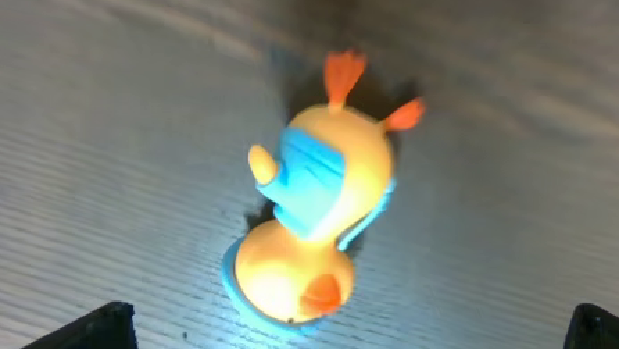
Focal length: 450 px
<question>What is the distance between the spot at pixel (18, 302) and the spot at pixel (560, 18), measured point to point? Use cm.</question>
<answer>Approx. 31.3 centimetres</answer>
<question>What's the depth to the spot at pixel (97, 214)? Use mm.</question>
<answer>Approx. 240 millimetres</answer>
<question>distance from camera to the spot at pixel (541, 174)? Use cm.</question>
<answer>Approx. 21.8 centimetres</answer>
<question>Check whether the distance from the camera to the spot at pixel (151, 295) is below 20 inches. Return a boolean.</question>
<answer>True</answer>
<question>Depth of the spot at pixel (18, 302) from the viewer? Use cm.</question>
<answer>Approx. 25.1 centimetres</answer>
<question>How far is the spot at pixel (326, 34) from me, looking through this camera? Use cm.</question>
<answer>Approx. 21.8 centimetres</answer>
